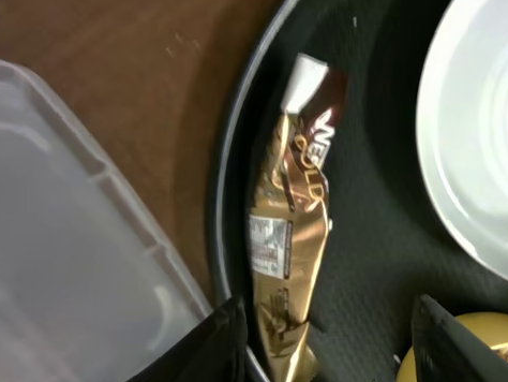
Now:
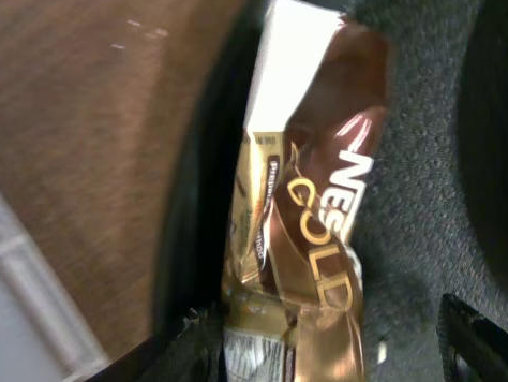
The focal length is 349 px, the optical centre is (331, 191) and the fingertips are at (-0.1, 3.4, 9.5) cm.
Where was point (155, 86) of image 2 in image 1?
[194, 78]
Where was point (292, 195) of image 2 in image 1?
[296, 144]
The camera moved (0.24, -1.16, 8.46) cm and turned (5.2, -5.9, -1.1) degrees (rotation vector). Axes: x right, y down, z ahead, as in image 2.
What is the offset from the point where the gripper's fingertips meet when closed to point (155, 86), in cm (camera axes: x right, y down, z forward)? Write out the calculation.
In image 1: (194, 78)
Lens distortion: small
With the camera's turn undone = (194, 78) rotated by (-5.2, 5.9, 1.1) degrees = (239, 113)
Parallax in x = 239 − 155 = 84 px
Pixels from centre = 239 − 331 = -92 px
Depth = (focal length × move right − pixels from centre × move ahead) / parallax = (349 × 0.24 − (-92) × 8.46) / 84 = (83.76 − (-778.32)) / 84 = 862.08 / 84 = 10.3 cm
Right of the camera = (x − centre x) × depth / focal length = (155 − 331) × 10.3 / 349 = -5.2 cm
Down from the camera = (y − centre y) × depth / focal length = (86 − 191) × 10.3 / 349 = -3.1 cm
From the fingertips = (right, down, depth) − fingertips = (-5.2, -3.1, 10.3) − (-0.1, 3.4, 9.5) = (-5.1, -6.5, 0.8) cm
If I closed now, would that point be between the fingertips? no
